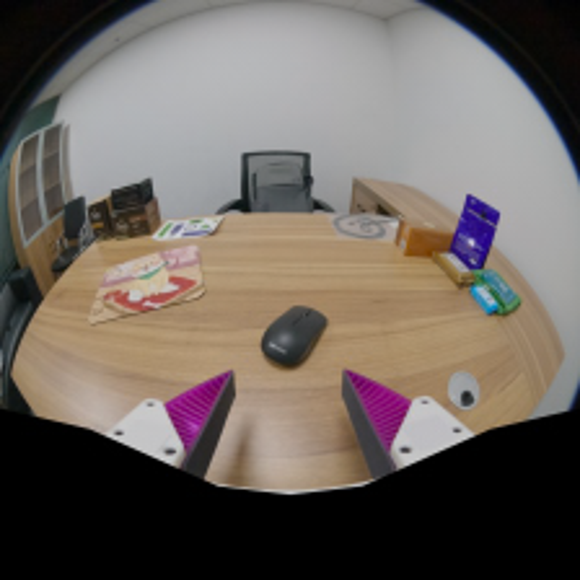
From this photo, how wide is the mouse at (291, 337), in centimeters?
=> 6.0 cm
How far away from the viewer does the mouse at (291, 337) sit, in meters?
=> 0.273 m
